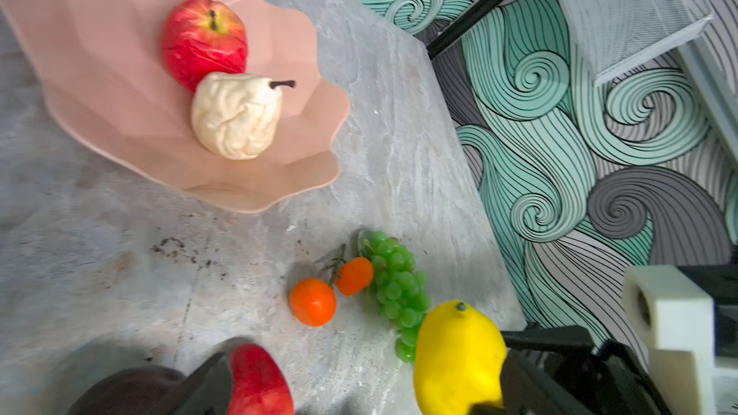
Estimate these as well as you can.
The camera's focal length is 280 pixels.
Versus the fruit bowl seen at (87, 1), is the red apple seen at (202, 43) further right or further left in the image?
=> right
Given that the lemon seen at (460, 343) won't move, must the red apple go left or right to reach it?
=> right
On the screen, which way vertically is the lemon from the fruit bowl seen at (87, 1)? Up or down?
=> down
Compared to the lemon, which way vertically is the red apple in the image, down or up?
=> up
